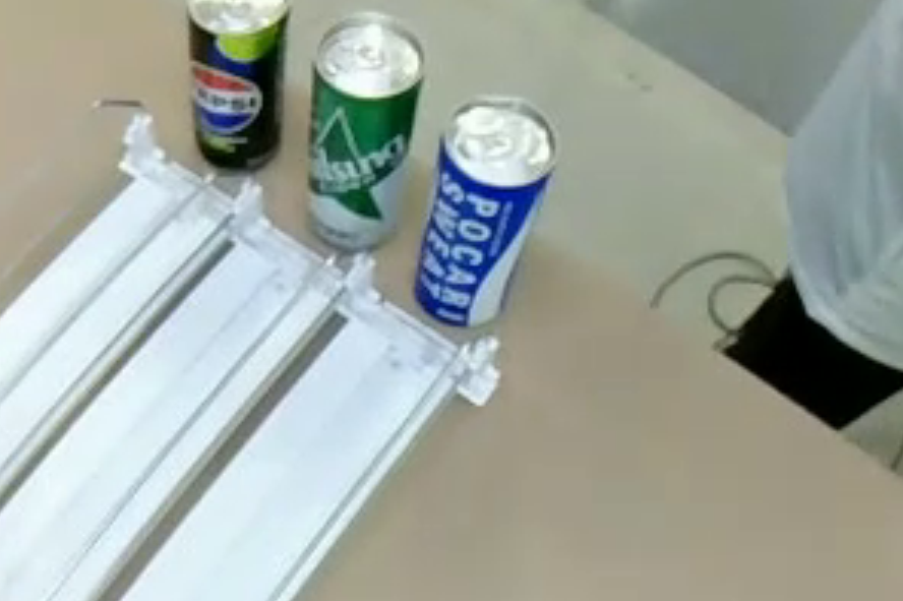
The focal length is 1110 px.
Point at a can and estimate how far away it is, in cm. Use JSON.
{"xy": [364, 65], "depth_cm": 48.0}
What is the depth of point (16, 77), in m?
0.589
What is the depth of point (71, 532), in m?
0.498
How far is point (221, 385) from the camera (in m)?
0.541
